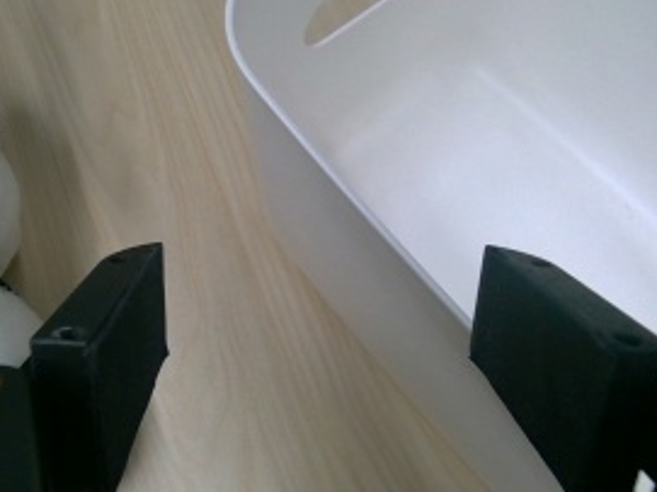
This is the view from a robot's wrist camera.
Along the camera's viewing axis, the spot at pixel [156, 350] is 9 centimeters out.
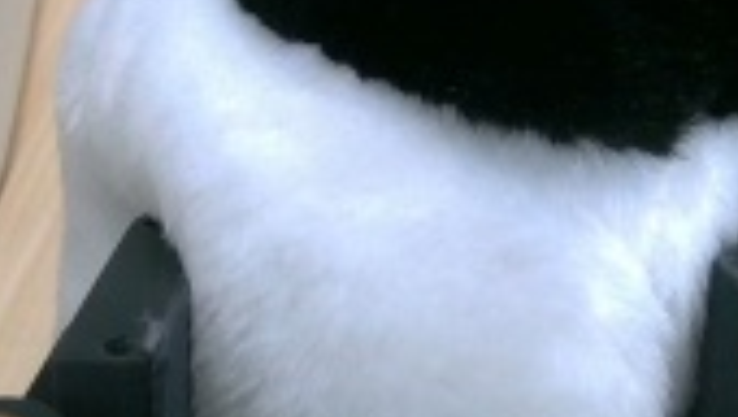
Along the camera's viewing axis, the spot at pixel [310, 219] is 8 centimeters out.
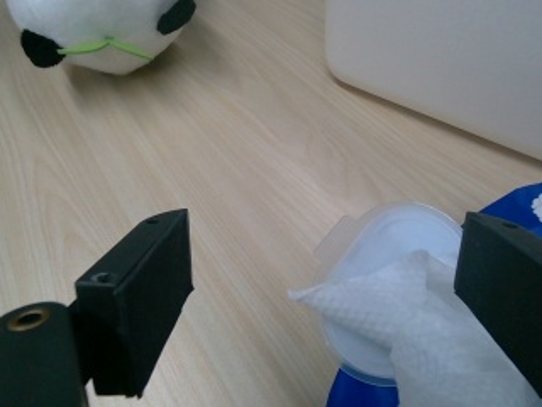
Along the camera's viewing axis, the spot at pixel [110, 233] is 24 centimeters out.
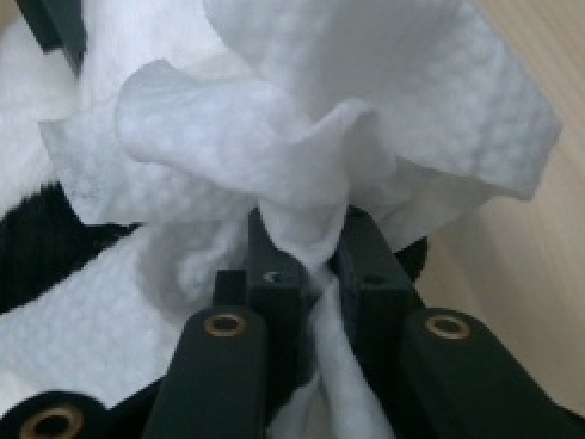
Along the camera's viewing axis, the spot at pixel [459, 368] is 6 centimeters out.
